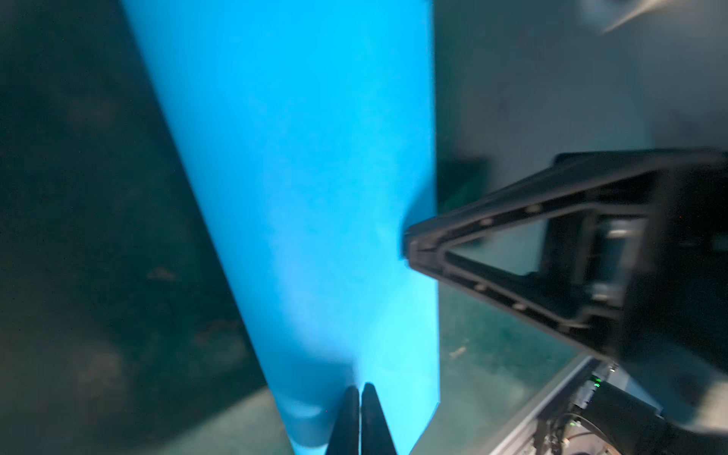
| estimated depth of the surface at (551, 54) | 13.6 centimetres. |
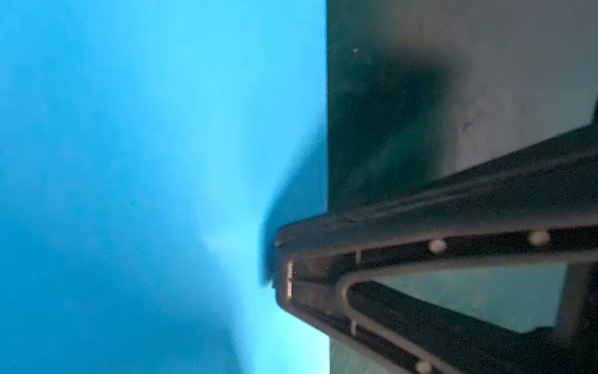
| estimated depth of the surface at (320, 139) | 11.5 centimetres. |
